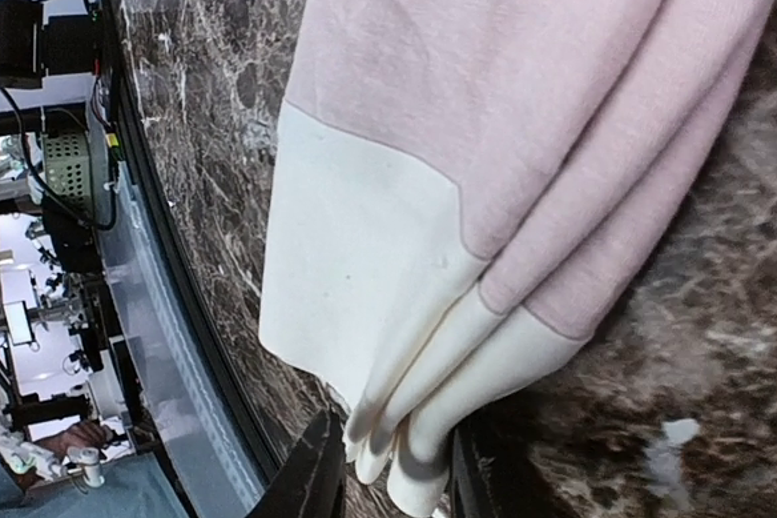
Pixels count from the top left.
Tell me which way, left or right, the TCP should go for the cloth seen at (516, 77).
right
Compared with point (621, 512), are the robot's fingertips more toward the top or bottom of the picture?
top
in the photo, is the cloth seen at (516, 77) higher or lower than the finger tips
higher
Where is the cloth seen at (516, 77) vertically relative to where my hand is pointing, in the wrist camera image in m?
up 0.078 metres
